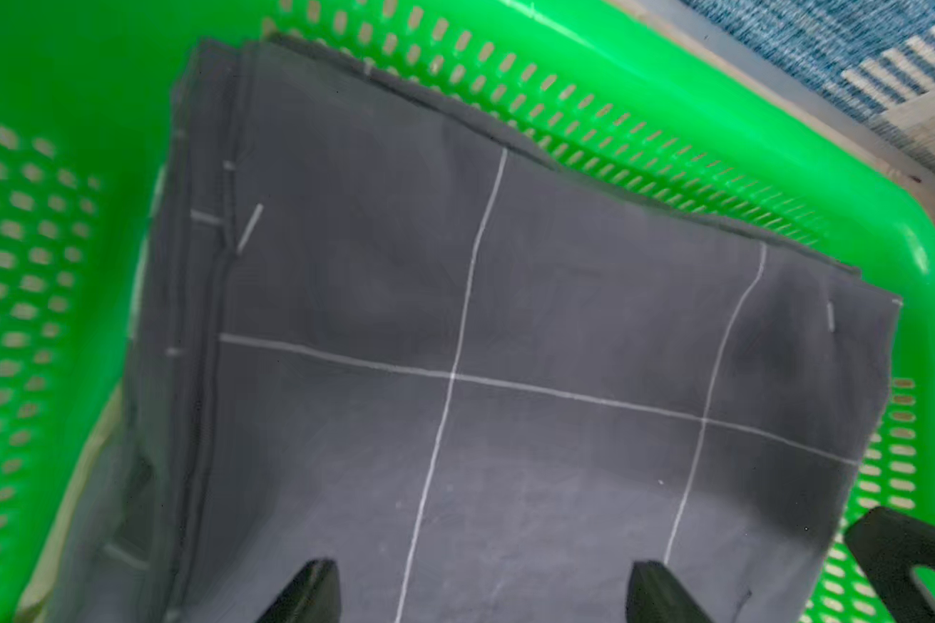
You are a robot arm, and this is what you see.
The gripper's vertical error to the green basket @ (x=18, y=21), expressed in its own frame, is 9 cm up.
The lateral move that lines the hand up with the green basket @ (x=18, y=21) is 9 cm to the left.
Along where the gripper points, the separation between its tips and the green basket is 4 cm.
